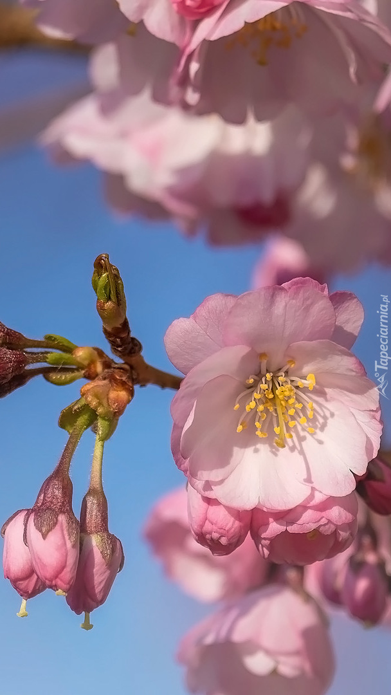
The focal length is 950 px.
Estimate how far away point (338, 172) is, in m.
0.213
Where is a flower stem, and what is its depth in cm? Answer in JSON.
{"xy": [74, 441], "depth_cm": 14.2}
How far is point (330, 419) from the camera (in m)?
0.141
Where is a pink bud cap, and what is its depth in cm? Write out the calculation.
Location: (95, 571)
Edge pixels: (79, 614), (110, 533)
Size in pixels = √((110 - 79)² + (614 - 533)²) = 87 px
Actual size ≈ 1.2 cm
Depth = focal length × actual size / size in pixels = 950 × 1.2 / 87 = 13.1 cm
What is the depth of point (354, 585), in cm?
17.2
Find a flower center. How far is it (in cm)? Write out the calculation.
Location: (276, 401)
Edge pixels: (236, 429), (314, 377)
Size in pixels = √((314 - 236)² + (429 - 377)²) = 94 px
Actual size ≈ 1.5 cm
Depth = focal length × actual size / size in pixels = 950 × 1.5 / 94 = 15.2 cm
